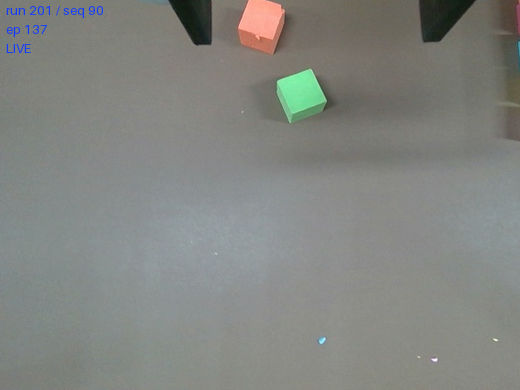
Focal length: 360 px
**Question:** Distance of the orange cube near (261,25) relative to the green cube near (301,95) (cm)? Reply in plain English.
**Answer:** It comes to 13.1 centimetres.

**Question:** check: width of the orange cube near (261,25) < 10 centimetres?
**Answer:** Yes.

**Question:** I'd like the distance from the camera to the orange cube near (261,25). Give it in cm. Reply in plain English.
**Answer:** Roughly 56.7 centimetres.

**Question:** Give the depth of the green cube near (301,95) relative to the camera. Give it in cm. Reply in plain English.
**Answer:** 55.7 centimetres.

